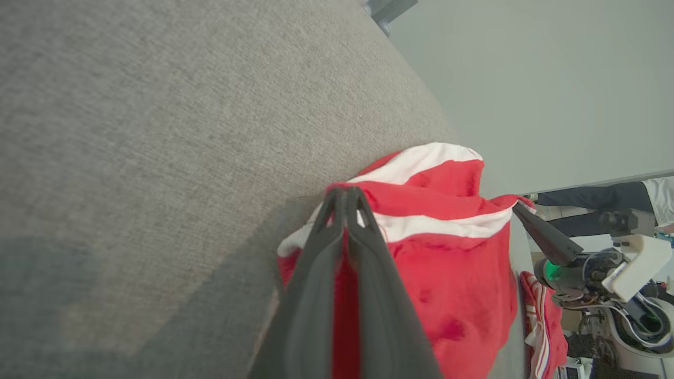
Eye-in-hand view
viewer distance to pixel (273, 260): 5 in
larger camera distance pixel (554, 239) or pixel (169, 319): pixel (554, 239)
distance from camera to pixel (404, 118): 9 in
